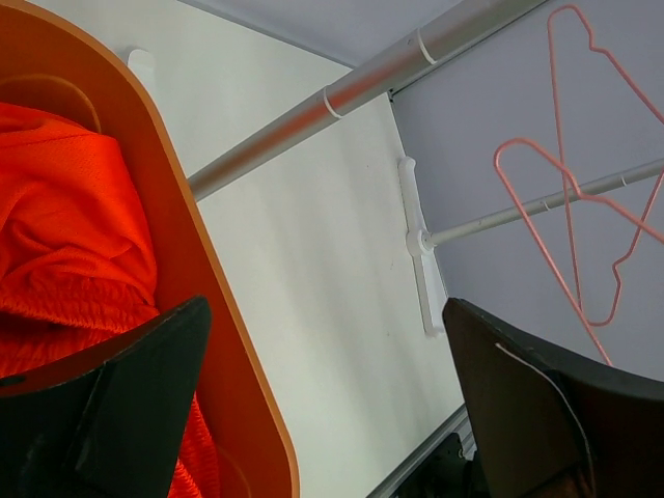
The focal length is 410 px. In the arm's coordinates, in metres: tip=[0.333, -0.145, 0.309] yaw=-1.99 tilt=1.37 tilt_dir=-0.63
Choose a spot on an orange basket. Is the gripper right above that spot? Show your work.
Orange basket: pixel (39, 44)
Where the gripper would land: (74, 371)
Offset right in the image ≈ -0.104 m
Offset up in the image ≈ 0.169 m
Image right, in the arm's axes = (cos(yaw), sin(yaw)) = (cos(-1.99), sin(-1.99)) = (-0.407, -0.913)
Image up, in the arm's axes = (-sin(yaw), cos(yaw)) = (0.913, -0.407)
Move = offset right · image right + offset up · image up = -0.104 · (-0.407, -0.913) + 0.169 · (0.913, -0.407) = (0.197, 0.026) m
Goal = tip + move = (0.333, -0.145) + (0.197, 0.026) = (0.530, -0.119) m
Length of the move = √(0.197² + 0.026²) = 0.199 m
Lined up (within 0.02 m)? 0.199 ≥ 0.02, so no
